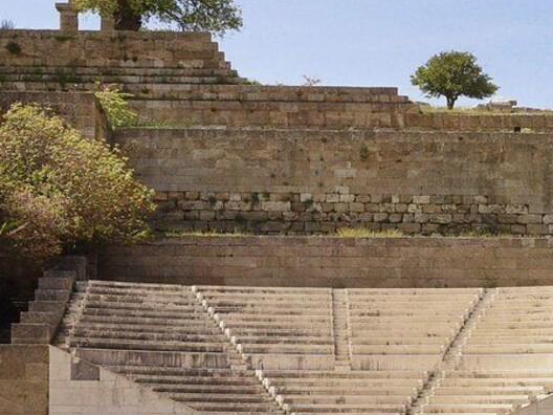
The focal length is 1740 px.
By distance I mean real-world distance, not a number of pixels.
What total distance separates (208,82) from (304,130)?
15.6ft

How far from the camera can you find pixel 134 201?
32857 millimetres

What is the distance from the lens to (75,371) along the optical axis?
84.0 ft

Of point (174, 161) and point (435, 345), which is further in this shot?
point (174, 161)

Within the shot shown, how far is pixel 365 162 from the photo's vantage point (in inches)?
1468

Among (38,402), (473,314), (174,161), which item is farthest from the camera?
(174,161)

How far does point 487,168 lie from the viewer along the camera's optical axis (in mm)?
37191

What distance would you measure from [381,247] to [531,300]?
144 inches

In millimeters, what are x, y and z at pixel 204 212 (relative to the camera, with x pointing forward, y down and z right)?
(36860, 100, -1516)

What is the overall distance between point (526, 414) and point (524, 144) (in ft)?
43.4

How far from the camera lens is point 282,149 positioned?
37.2m

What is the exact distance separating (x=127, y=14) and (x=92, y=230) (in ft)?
48.6

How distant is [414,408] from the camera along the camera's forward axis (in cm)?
2639

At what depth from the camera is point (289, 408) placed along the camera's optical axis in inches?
1032

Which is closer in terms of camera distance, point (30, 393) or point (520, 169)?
point (30, 393)

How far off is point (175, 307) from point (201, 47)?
13641 millimetres

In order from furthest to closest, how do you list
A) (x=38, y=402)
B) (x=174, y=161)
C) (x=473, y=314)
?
(x=174, y=161) → (x=473, y=314) → (x=38, y=402)

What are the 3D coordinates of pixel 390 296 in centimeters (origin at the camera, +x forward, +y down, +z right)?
(3110, 158, 203)

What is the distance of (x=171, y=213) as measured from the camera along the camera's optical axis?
121ft

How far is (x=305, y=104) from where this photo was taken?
4092 centimetres

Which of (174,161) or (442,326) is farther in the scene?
(174,161)

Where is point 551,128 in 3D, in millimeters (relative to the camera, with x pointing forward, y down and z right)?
(40250, -1834, 6373)

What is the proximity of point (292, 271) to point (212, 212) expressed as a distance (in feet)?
14.7
